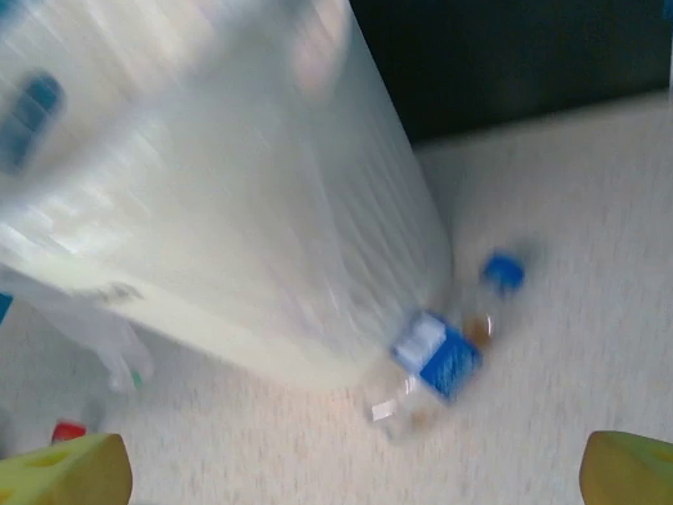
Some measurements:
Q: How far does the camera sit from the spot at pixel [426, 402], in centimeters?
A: About 38.8 cm.
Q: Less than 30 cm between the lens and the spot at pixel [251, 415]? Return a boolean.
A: false
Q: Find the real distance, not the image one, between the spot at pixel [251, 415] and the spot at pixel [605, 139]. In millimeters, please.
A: Close to 397 mm.
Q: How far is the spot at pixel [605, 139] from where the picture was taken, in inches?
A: About 17.0 in from the camera.
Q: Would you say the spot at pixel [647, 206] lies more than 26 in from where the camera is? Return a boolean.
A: false
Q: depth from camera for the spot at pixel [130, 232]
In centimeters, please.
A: Estimated at 19.1 cm.
